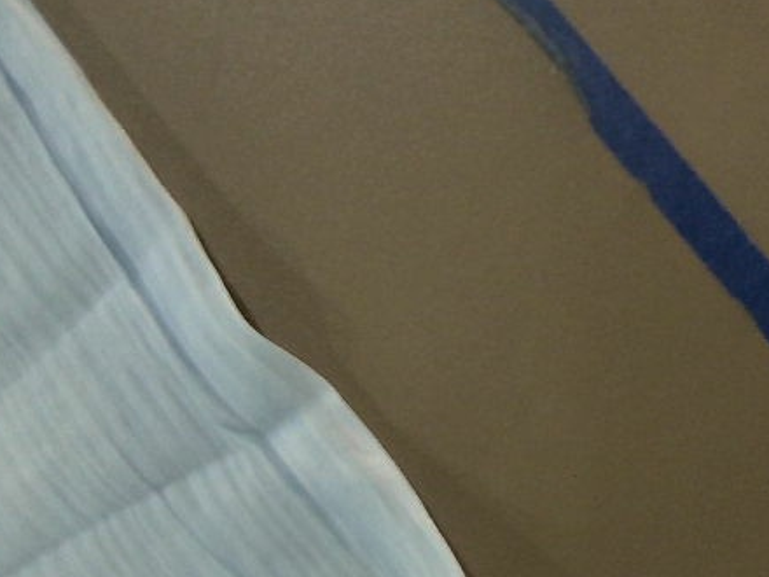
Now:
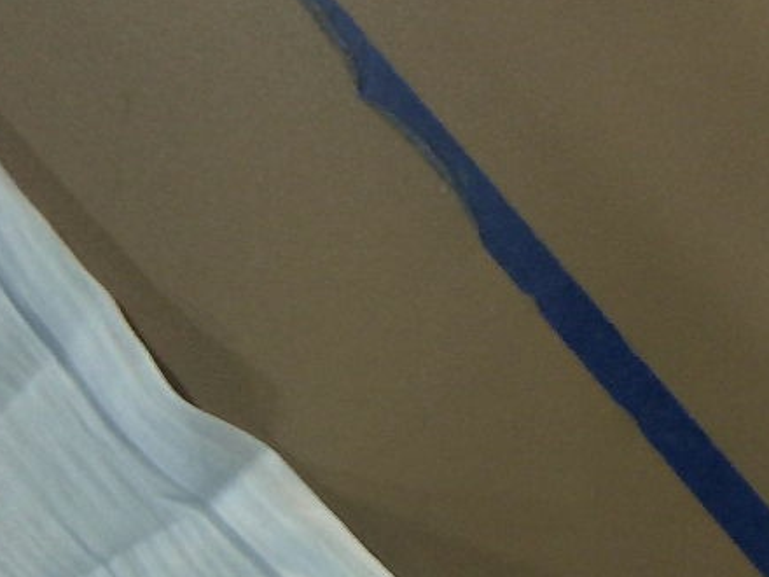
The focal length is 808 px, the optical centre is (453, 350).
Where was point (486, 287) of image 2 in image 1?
[595, 173]
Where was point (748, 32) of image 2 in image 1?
out of view
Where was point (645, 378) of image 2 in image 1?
[763, 269]
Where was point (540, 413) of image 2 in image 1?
[649, 306]
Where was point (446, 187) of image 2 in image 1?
[555, 68]
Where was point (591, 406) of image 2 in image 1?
[703, 299]
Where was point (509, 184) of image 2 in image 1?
[622, 64]
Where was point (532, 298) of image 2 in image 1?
[643, 184]
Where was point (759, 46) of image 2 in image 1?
out of view
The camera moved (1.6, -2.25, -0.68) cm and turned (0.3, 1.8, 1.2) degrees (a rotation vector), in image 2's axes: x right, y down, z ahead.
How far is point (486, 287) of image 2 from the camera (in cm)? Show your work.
Match in image 1: (595, 173)
Lens distortion: small
Without the rotation = (595, 173) rotated by (-0.3, -1.8, -1.2) degrees = (565, 176)
Parallax in y = 176 - 287 = -111 px
Pixels from centre = 176 - 350 = -174 px
Depth = (focal length * move down - pixels from centre * move ahead) / parallax = (808 * (-2.25) - (-174) * (-0.68)) / (-111) = (-1818 - 118.32) / (-111) = -1936.32 / (-111) = 17.4 cm
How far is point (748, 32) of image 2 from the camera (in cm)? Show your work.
Match in image 1: out of view, so can't triangulate
Depth: about 16.7 cm
